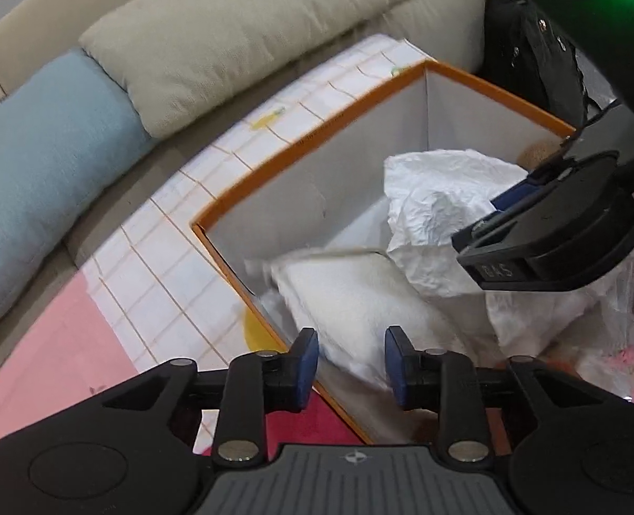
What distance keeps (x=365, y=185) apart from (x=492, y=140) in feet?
0.36

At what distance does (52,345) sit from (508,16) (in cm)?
92.6

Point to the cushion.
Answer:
(364, 308)

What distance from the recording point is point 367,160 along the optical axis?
30.0cm

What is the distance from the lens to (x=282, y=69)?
501 millimetres

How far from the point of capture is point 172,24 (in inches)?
17.50

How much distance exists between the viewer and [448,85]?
266 mm

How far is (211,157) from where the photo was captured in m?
0.43

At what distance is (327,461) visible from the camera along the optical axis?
5.9 centimetres

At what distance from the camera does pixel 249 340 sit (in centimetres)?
30.9

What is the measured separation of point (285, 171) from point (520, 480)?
0.751ft

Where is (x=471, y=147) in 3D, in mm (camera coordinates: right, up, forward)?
(126, 91, 295)

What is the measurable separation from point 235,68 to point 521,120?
345 mm

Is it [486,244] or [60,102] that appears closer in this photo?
[486,244]

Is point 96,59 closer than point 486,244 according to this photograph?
No

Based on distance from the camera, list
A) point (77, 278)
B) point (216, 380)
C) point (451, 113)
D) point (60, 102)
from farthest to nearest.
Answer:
point (60, 102)
point (77, 278)
point (451, 113)
point (216, 380)

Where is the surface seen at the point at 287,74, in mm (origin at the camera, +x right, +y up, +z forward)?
(-46, 254, 504)

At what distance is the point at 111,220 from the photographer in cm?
45.7
